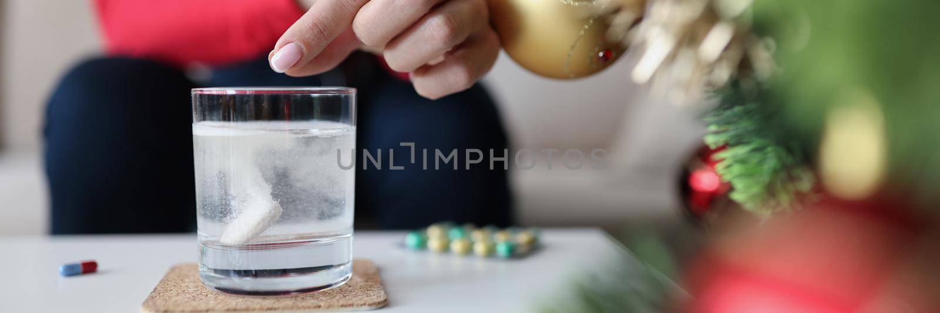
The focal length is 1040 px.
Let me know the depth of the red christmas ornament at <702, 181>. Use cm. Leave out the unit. 61.9
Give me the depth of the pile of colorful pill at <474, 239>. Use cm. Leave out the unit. 55.7
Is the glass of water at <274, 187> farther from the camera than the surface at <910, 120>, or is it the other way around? glass of water at <274, 187>
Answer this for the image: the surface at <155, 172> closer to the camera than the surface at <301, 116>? No.
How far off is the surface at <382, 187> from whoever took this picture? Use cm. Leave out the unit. 78.5
